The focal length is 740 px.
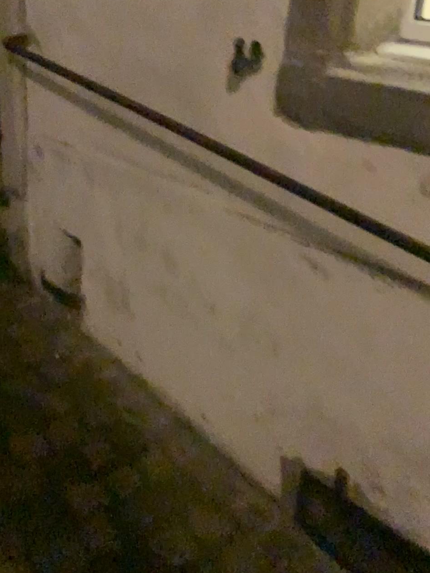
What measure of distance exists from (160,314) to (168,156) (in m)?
0.41

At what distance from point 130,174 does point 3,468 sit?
2.51 feet

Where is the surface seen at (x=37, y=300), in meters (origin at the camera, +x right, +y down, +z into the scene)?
(-0.55, 0.04, 2.31)

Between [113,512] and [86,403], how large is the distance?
1.21ft

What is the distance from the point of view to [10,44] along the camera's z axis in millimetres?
2132

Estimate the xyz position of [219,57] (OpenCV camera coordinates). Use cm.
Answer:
(1, -49, 156)

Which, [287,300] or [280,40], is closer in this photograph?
[280,40]

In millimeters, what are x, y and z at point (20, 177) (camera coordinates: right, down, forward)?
(-617, -347, 2330)

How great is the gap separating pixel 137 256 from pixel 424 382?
0.86 meters

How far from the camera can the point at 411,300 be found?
4.33ft

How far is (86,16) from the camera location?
1.86 metres

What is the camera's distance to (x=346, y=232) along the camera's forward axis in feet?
4.59

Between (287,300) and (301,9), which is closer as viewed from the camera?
(301,9)

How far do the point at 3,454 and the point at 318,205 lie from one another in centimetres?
95

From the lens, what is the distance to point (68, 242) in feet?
7.08

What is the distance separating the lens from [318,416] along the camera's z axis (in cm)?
157

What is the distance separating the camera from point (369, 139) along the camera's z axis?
52.0 inches

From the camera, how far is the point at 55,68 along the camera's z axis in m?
2.03

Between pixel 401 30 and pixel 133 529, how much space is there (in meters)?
1.17

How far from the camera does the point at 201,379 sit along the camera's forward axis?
6.02ft
